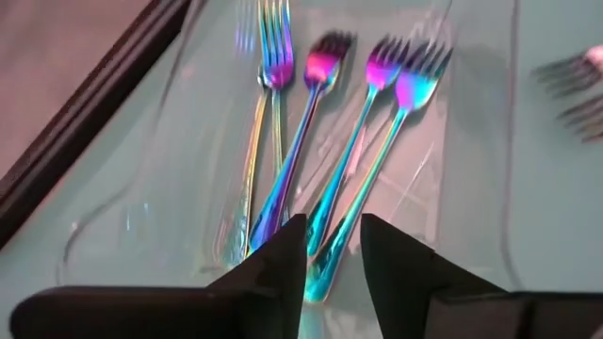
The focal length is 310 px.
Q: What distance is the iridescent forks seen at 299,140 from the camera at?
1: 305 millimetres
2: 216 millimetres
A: 2
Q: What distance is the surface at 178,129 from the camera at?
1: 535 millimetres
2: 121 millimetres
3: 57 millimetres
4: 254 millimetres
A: 4
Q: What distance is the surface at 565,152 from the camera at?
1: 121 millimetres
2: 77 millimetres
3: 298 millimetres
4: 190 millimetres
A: 4
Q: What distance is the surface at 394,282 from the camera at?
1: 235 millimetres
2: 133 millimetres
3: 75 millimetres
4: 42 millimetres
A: 3
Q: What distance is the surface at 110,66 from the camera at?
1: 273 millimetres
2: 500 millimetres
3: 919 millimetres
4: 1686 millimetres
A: 1
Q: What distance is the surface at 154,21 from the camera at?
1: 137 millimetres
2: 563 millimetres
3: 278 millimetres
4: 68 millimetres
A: 3
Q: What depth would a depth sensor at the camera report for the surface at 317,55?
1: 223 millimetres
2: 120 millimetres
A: 1
